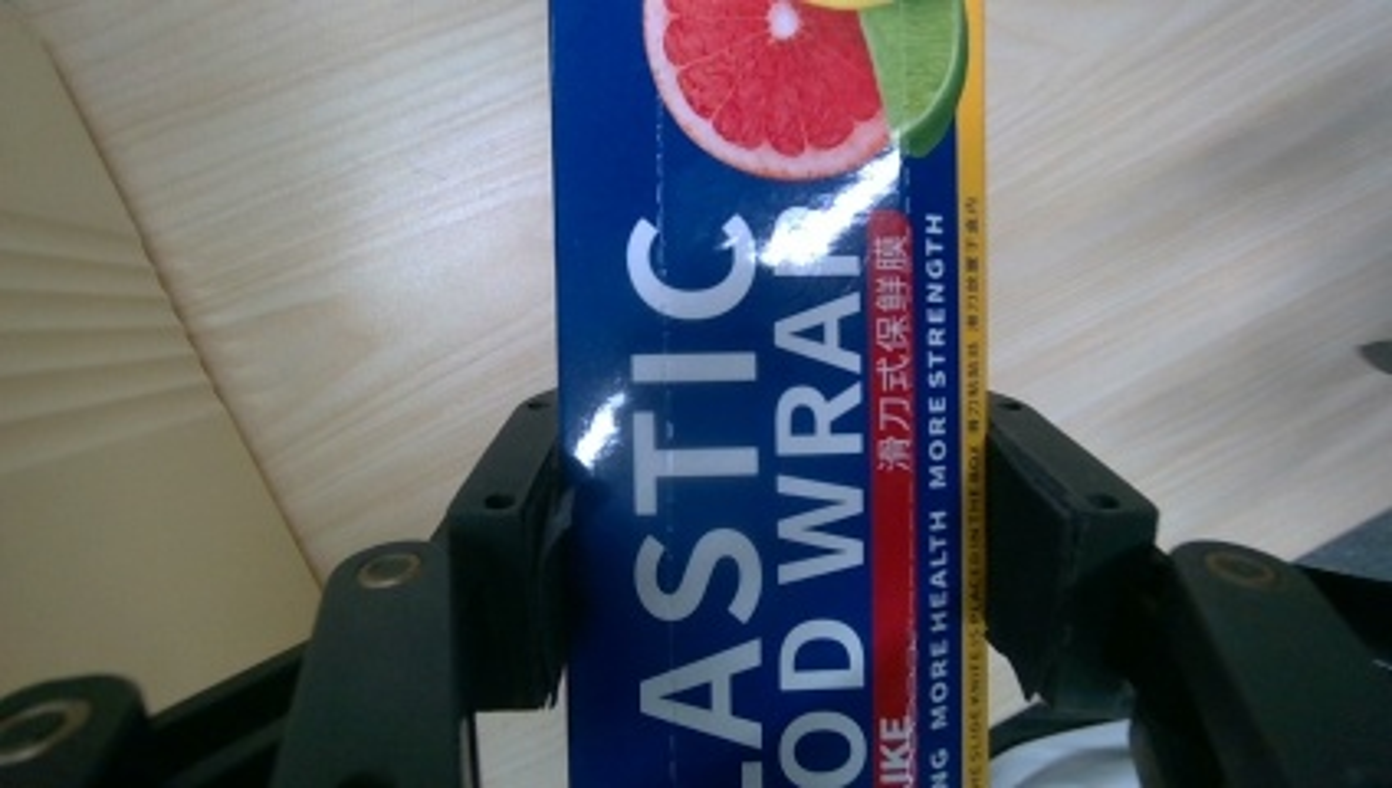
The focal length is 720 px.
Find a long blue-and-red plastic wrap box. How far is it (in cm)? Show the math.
Position in the image: (763, 408)
Edges: (559, 394), (986, 394)
Apparent span = 986 - 559 = 427 px
Physical span ~ 5.1 cm
Distance from the camera = focal length * physical span / apparent span = 720 * 5.1 / 427 = 8.6 cm
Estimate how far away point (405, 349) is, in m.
0.23
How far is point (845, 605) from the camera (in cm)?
8.4
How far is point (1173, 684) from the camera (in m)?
0.06
